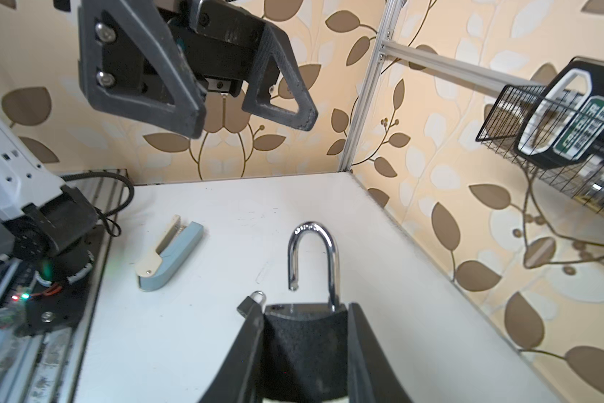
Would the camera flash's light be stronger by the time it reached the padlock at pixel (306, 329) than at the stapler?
Yes
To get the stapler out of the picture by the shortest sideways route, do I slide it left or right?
Left
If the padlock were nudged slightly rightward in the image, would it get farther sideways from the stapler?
Yes
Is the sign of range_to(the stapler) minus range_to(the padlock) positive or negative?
Positive
